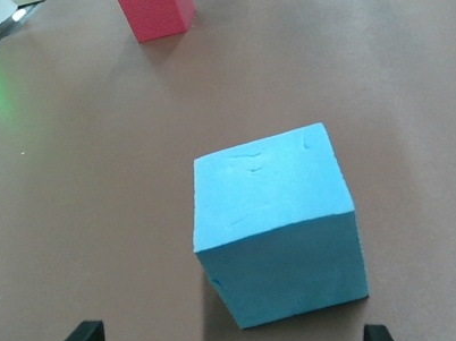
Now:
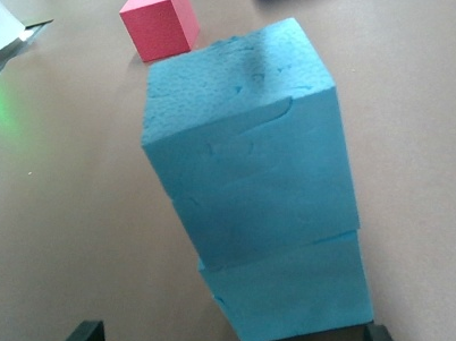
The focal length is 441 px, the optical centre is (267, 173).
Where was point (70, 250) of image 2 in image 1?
[64, 230]
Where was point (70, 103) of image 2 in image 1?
[64, 83]
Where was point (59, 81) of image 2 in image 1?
[52, 61]
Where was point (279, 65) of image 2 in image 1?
moved
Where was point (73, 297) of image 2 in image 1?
[67, 276]
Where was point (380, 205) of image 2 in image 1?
[376, 186]
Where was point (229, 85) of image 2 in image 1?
moved
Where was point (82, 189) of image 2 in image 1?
[76, 169]
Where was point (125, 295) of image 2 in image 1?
[119, 274]
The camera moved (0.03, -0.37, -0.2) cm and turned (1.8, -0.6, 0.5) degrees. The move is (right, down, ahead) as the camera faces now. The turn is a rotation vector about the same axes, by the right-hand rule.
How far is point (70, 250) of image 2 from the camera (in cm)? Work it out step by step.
In image 1: (64, 230)
Lens distortion: small
Without the rotation = (64, 230) rotated by (-1.8, 0.6, -0.5) degrees = (69, 246)
Shift in y = 246 - 250 = -4 px, too small to triangulate
Estimated depth ≈ 29.2 cm
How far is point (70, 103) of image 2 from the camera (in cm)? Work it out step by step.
In image 1: (64, 83)
Lens distortion: small
Without the rotation = (64, 83) rotated by (-1.8, 0.6, -0.5) degrees = (70, 99)
Shift in y = 99 - 103 = -4 px, too small to triangulate
Estimated depth ≈ 46.7 cm
